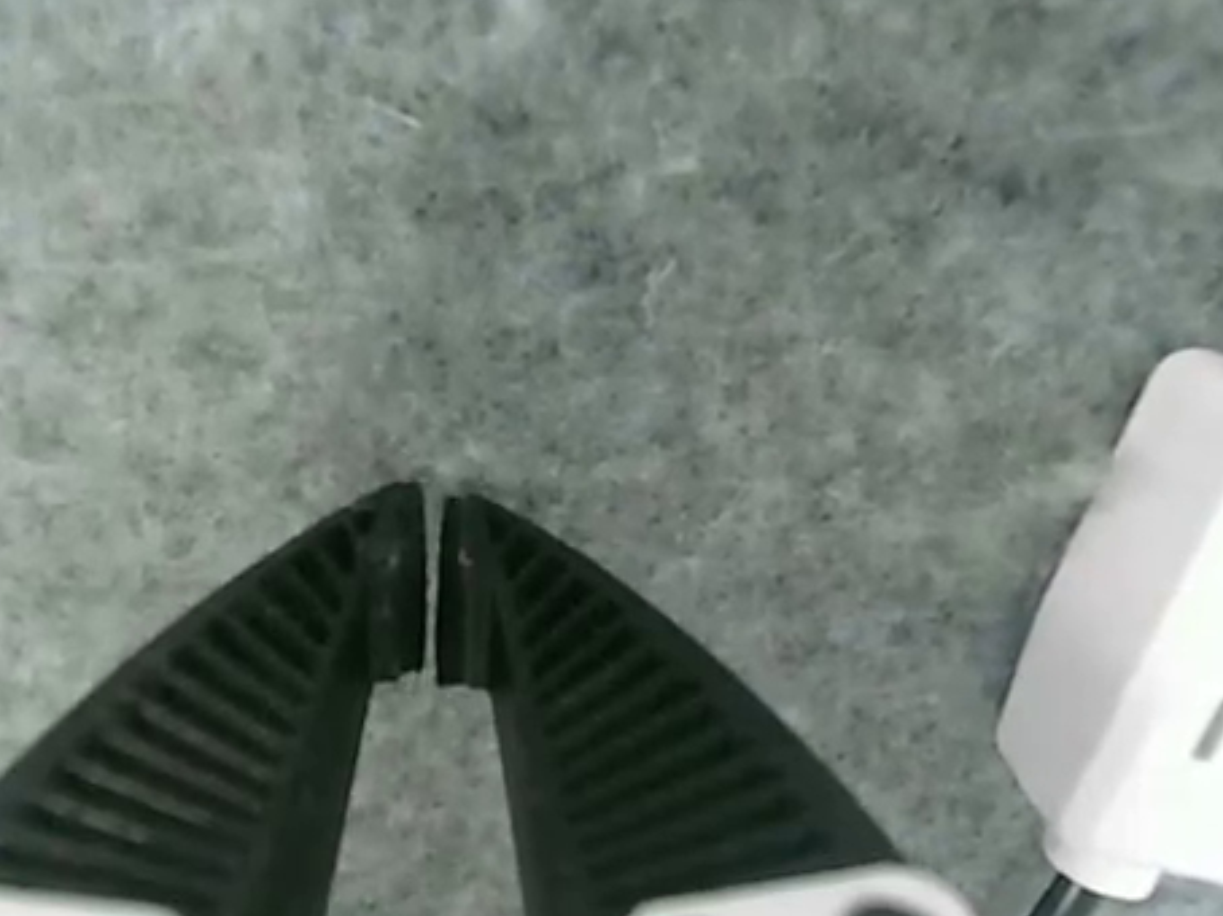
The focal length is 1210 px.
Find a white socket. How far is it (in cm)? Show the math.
Location: (1218, 658)
Endpoints: (1179, 351), (1179, 876)
Span in the image = 876 - 351 = 525 px
Actual span ≈ 5.2 cm
Distance = focal length * actual span / span in the image = 1210 * 5.2 / 525 = 12.0 cm
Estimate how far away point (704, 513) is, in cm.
12.8
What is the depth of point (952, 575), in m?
0.131
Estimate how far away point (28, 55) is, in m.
0.112
